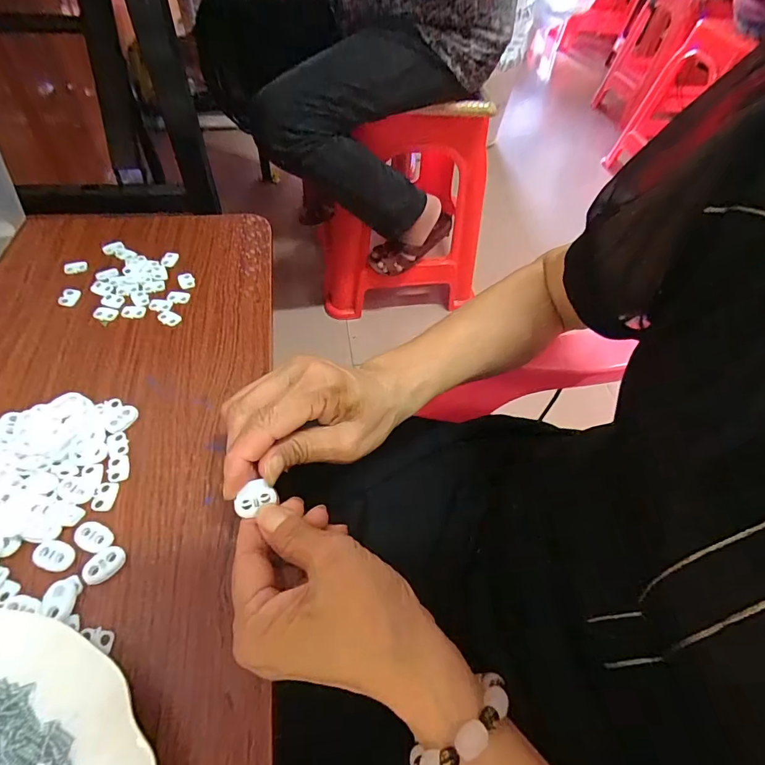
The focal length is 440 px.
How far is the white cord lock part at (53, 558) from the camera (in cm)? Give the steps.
Edges: (32, 556), (75, 556)
True span ≈ 2.5 cm
Span in pixels = 75 − 32 = 43 px
Distance from the camera = focal length × true span ÷ span in pixels = 440 × 2.5 ÷ 43 = 25.6 cm
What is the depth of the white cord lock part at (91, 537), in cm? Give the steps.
Edges: (73, 537), (114, 537)
True span ≈ 2.4 cm
Span in pixels = 114 − 73 = 41 px
Distance from the camera = focal length × true span ÷ span in pixels = 440 × 2.4 ÷ 41 = 25.8 cm
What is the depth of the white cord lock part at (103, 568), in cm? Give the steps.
Edges: (82, 579), (124, 551)
True span ≈ 2.9 cm
Span in pixels = √((124 − 82)² + (579 − 551)²) = 50 px
Distance from the camera = focal length × true span ÷ span in pixels = 440 × 2.9 ÷ 50 = 25.5 cm
